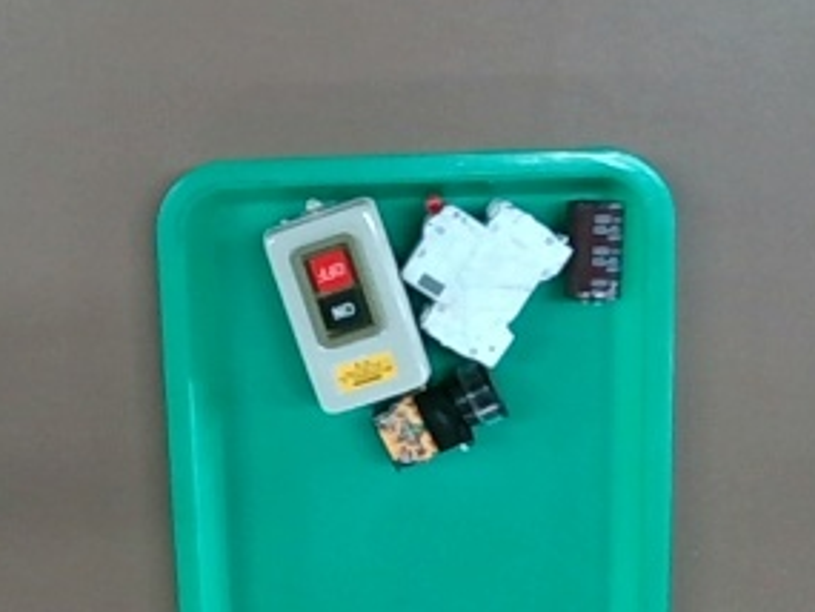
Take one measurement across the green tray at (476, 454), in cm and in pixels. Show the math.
True span ≈ 26.7 cm
Edges: (168, 462), (672, 450)
Span in pixels = √((672 - 168)² + (462 - 450)²) = 504 px
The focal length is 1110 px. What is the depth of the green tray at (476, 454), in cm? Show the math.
Distance = focal length × true span / span in pixels = 1110 × 26.7 / 504 = 58.8 cm
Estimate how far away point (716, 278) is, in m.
0.59
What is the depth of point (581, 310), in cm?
59.2
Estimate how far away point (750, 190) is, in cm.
58.2
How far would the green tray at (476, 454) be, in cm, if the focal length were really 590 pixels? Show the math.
Distance = focal length × true span / span in pixels = 590 × 26.7 / 504 = 31.3 cm
